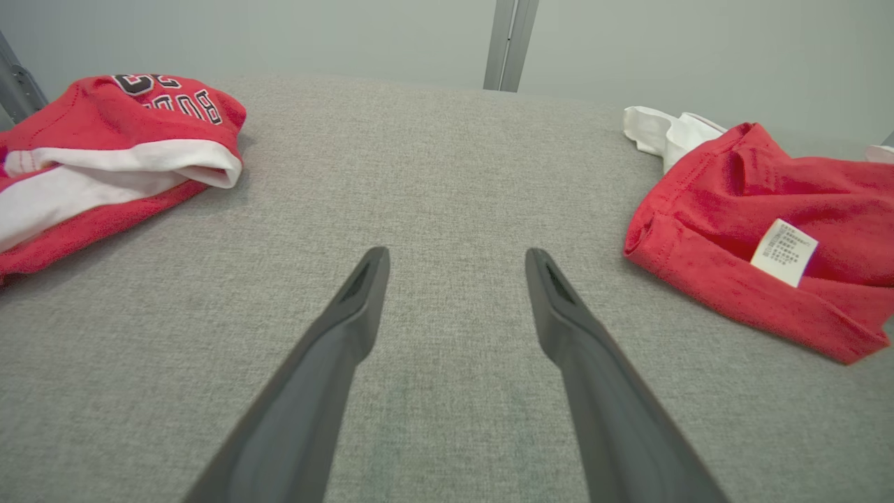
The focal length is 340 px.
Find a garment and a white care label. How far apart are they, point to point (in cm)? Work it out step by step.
Garment: at (737, 186), depth ≈ 21.6 cm
White care label: at (786, 246), depth ≈ 18.1 cm
Gap across the image ≈ 3.9 cm
Depth gap = 21.6 − 18.1 = 3.5 cm
Distance = √(gap across the image² + depth gap²) = √(3.9² + 3.5²) = 5.2 cm
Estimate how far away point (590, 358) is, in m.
0.070
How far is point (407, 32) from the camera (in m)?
0.642
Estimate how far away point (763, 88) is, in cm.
69.8
